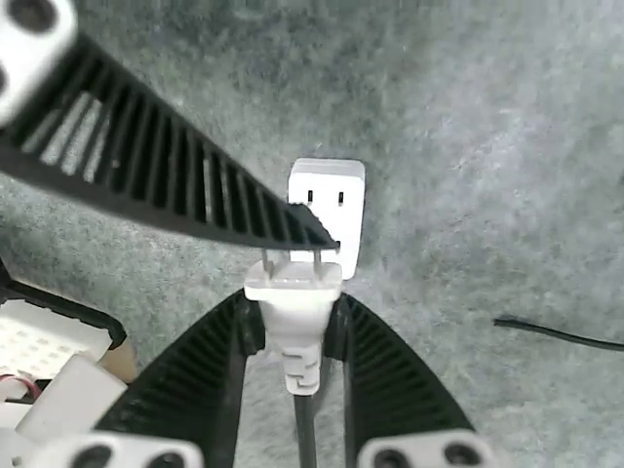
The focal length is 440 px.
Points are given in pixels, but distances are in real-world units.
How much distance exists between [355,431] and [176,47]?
5.82 inches

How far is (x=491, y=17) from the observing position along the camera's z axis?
5.95 inches

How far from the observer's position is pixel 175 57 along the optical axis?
16.7 cm

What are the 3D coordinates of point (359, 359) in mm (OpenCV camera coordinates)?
(9, 29, 102)

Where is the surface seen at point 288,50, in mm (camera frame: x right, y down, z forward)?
(-12, -68, 162)

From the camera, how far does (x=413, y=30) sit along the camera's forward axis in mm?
155

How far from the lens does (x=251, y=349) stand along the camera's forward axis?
0.379ft

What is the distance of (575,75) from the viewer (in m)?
0.159

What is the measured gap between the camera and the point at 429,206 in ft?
0.621

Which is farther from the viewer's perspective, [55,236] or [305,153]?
[55,236]

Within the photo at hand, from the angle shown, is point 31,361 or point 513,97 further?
point 31,361

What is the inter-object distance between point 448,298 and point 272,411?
12.7cm

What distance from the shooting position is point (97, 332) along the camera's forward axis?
0.236 m

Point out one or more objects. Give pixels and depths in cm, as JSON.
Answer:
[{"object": "white outlet block", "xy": [327, 207], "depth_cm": 17.2}, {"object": "white two-prong plug", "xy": [292, 291], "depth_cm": 12.2}]

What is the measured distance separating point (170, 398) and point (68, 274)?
17.0 cm

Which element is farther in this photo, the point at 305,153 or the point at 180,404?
the point at 305,153

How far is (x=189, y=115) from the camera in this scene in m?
0.177

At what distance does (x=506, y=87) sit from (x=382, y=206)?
0.215 ft
